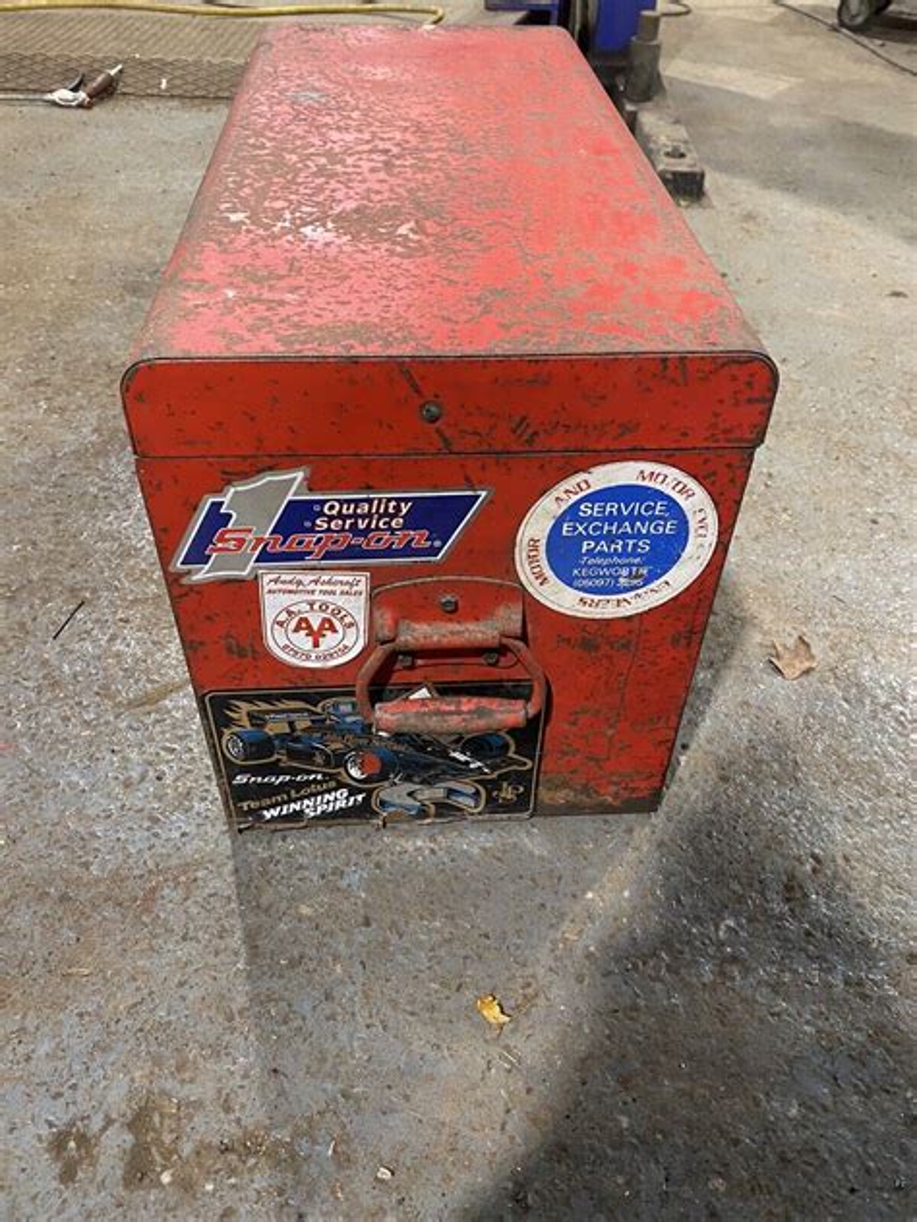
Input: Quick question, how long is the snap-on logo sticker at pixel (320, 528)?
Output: around 16.0 cm
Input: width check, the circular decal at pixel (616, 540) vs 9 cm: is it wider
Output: yes
